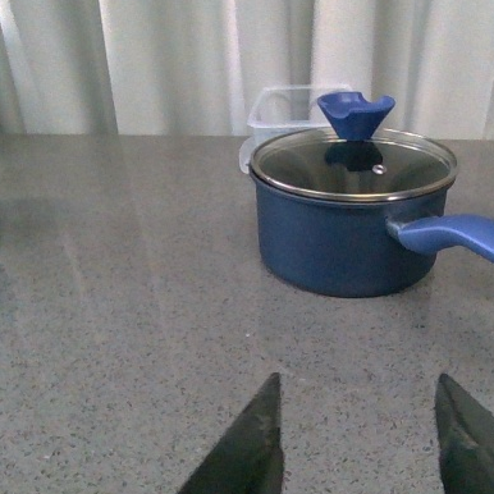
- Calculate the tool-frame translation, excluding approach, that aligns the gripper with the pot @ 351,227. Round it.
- right by 0.02 meters, down by 0.08 meters
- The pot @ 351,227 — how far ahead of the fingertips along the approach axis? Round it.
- ~0.25 meters
